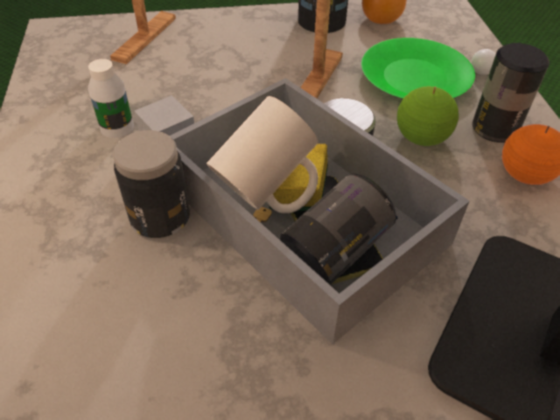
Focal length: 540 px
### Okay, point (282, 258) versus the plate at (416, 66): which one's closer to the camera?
I'd say point (282, 258).

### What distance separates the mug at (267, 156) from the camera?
I'd estimate 56.6 centimeters.

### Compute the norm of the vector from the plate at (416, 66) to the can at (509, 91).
21.3 centimeters or so.

